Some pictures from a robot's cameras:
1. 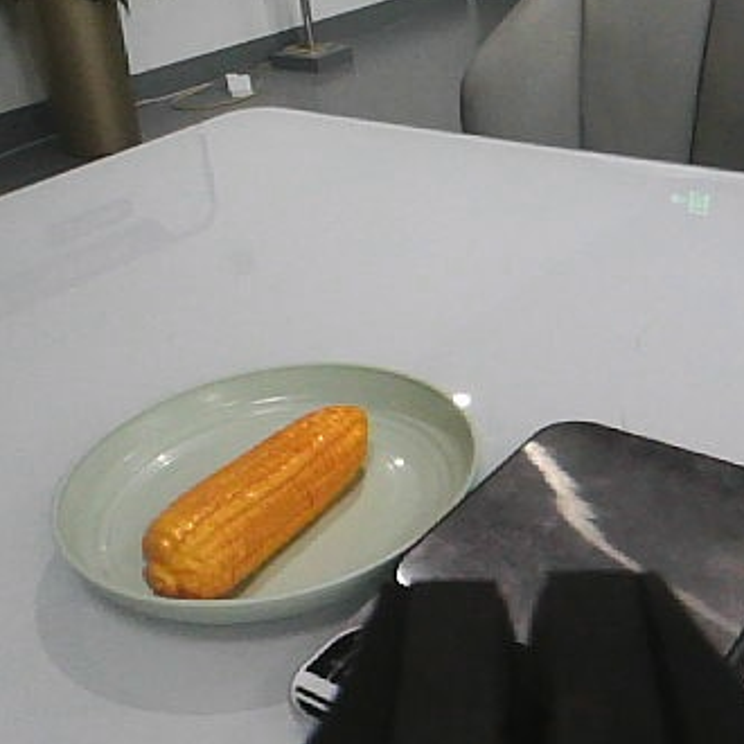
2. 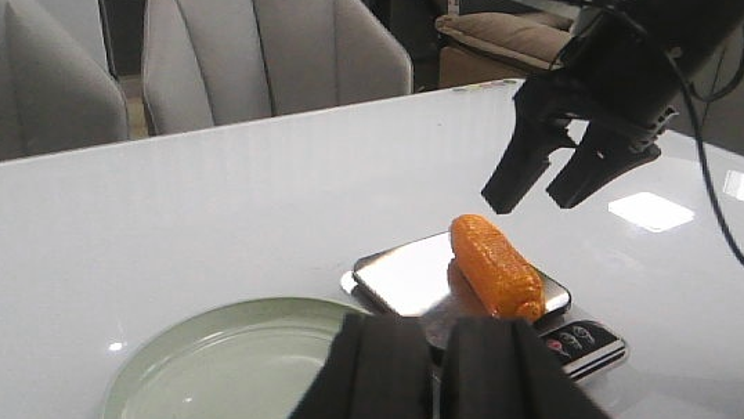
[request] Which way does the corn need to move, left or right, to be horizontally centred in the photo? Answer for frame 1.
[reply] right
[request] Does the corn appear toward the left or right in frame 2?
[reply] right
